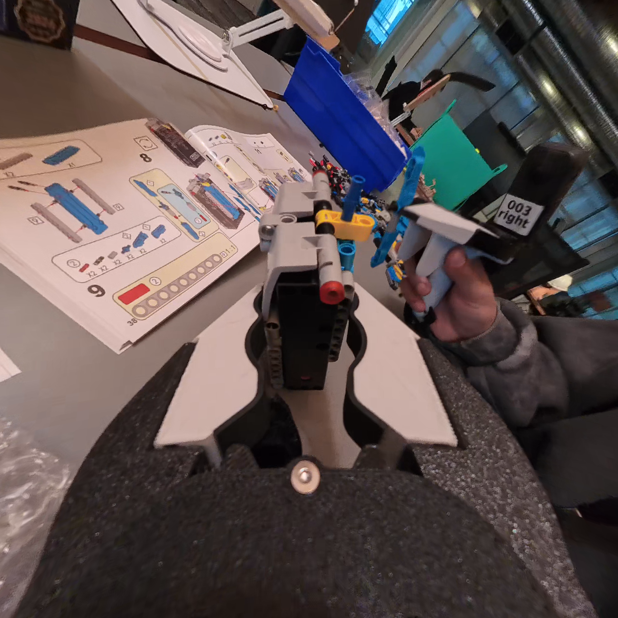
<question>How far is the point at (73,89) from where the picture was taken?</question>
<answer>approximately 195 mm</answer>
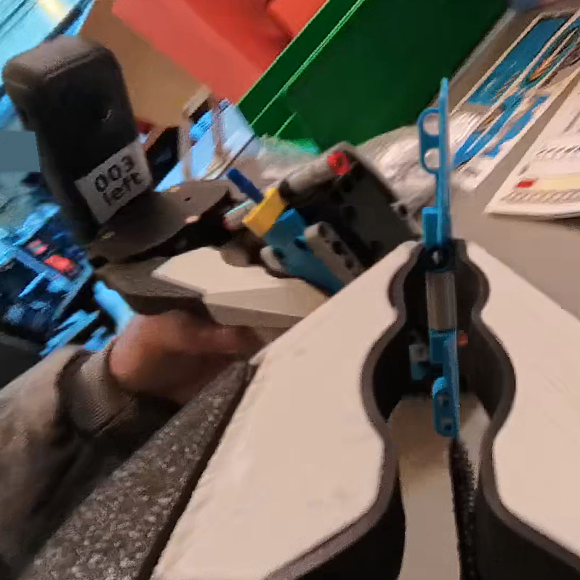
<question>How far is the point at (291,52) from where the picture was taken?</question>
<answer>approximately 684 mm</answer>
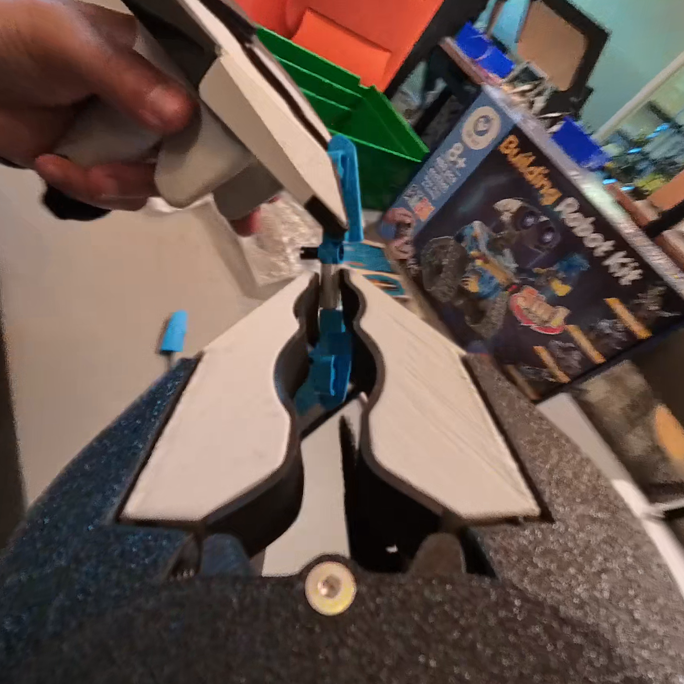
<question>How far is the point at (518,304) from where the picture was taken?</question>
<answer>approximately 485 mm</answer>
